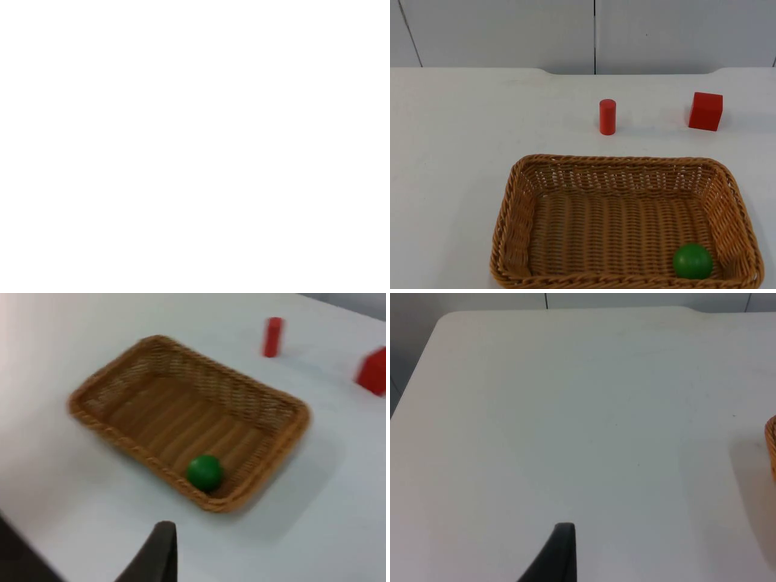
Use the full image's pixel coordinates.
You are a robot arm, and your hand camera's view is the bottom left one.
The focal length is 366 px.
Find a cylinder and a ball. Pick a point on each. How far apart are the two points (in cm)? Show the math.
Cylinder: pixel (273, 337), depth ≈ 61.0 cm
Ball: pixel (204, 471), depth ≈ 44.3 cm
Gap in the image plane ≈ 24.3 cm
Depth gap = 61.0 − 44.3 = 16.7 cm
Straight-line distance = √(gap in the image plane² + depth gap²) = √(24.3² + 16.7²) = 29.5 cm
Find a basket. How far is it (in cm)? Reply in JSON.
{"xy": [158, 340], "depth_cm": 57.9}
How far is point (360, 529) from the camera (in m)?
0.420
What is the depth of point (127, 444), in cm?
44.8
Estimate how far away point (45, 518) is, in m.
0.454
